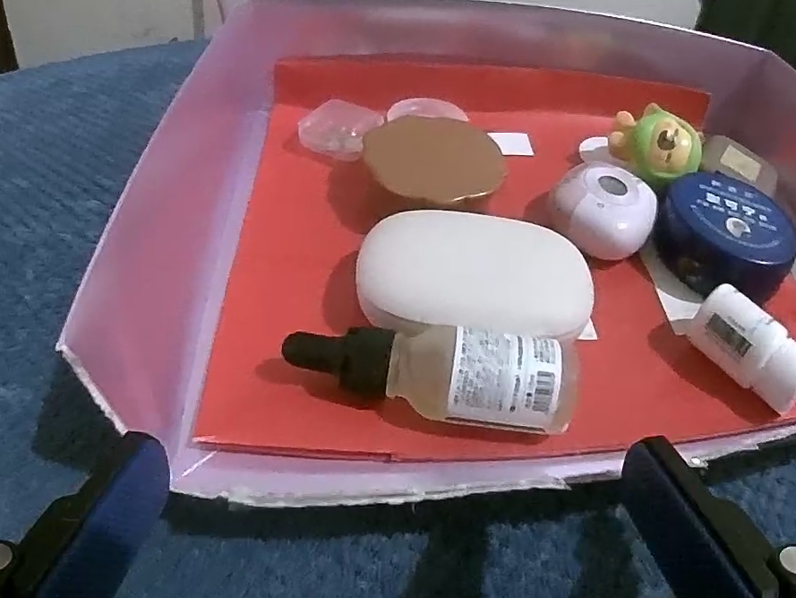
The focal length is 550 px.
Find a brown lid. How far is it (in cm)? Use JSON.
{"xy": [433, 163], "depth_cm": 21.9}
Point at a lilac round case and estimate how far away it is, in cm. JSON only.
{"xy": [603, 196], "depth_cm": 21.0}
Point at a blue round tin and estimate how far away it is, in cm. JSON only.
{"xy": [726, 237], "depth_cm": 19.0}
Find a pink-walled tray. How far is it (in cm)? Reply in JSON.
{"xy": [147, 212], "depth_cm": 14.0}
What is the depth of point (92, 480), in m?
0.082
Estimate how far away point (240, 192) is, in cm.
23.7
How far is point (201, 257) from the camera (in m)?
0.187
